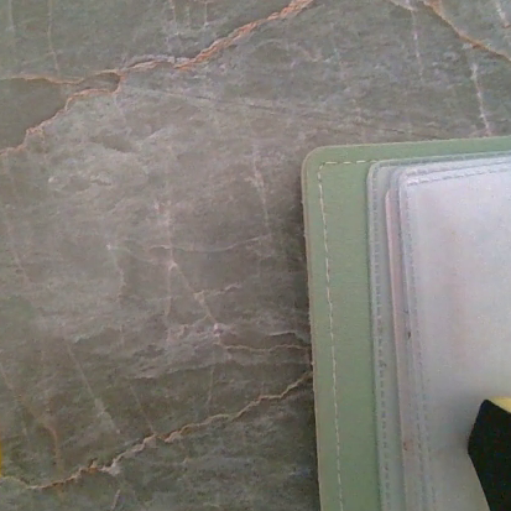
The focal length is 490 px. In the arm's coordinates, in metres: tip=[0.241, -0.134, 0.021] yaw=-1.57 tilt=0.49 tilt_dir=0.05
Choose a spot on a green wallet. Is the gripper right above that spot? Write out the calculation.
Green wallet: at (334, 170)
Where the gripper would land: (236, 405)
Error right in the picture ≈ 0.022 m
Error up in the picture ≈ 0.052 m
Picture right, in the arm's axes = (cos(yaw), sin(yaw)) = (cos(-1.57), sin(-1.57)) = (0.001, -1.000)
Picture up, in the arm's axes = (-sin(yaw), cos(yaw)) = (1.000, 0.001)
Move = error right × picture right + error up × picture up = 0.022 × (0.001, -1.000) + 0.052 × (1.000, 0.001) = (0.052, -0.022) m
Goal = tip + move = (0.241, -0.134) + (0.052, -0.022) = (0.293, -0.156) m
Distance to move = √(0.052² + (-0.022)²) = 0.056 m
Lined up (within 0.02 m)? 0.056 ≥ 0.02, so no
